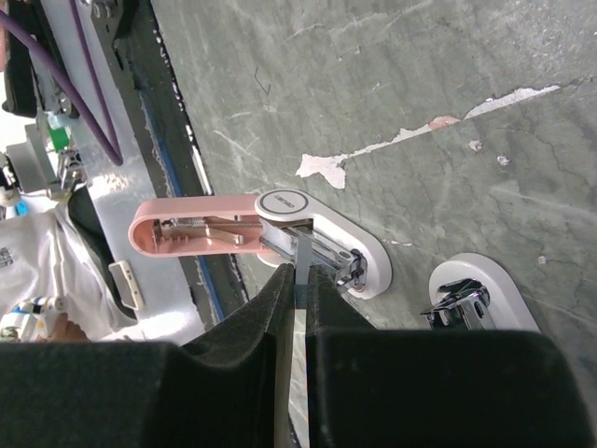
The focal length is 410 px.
Question: the depth at the surface at <274, 124>? Use millimetres. Roughly is fine. Spell it out.
Answer: One hundred ninety millimetres.

Question: Is the surface at <71, 60> or the surface at <459, 194> the nearer one?
Answer: The surface at <459, 194>.

Question: Do you think the surface at <345, 210> or the surface at <557, 156> is closer to the camera?
Answer: The surface at <557, 156>.

Question: In terms of depth, which comes first from the camera: the surface at <58, 48> or the surface at <525, 99>?
Answer: The surface at <525, 99>.

Question: How long would a straight line from the surface at <557, 156> to the surface at <459, 194> be? Use millimetres. Roughly is fine. Spell it out.
Answer: Thirty millimetres.

